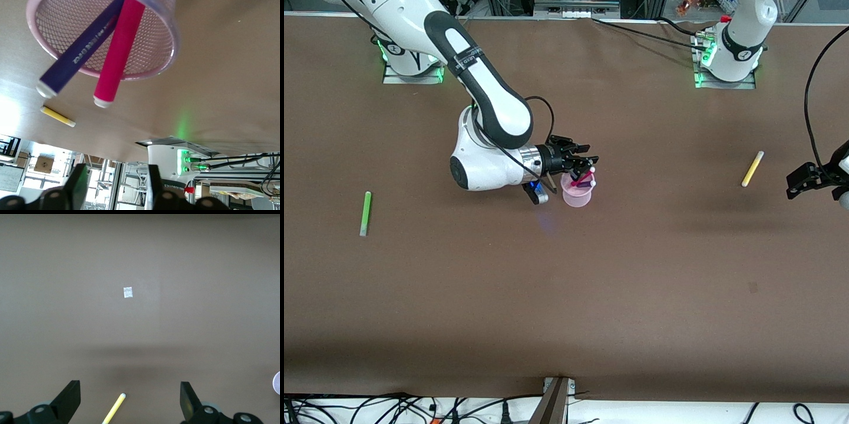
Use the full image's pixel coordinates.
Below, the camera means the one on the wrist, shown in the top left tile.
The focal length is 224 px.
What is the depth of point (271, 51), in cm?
25.5
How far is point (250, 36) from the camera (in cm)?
23.9
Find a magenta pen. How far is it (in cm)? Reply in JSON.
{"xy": [119, 43], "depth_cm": 14.2}
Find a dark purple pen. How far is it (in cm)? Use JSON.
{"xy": [81, 47], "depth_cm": 12.9}
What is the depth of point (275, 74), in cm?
29.3
